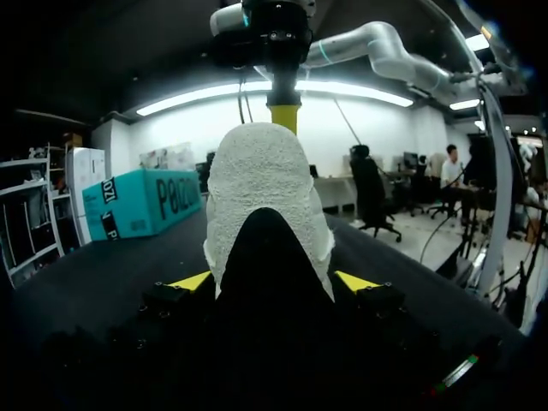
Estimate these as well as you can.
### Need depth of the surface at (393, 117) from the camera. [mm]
~3162 mm.

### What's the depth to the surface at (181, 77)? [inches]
~83.7 in.

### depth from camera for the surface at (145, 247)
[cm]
~28.1 cm.

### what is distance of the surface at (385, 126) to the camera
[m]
~3.180 m.

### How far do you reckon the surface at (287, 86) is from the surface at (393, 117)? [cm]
~460.9 cm.

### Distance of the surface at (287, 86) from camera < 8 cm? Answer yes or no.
No.

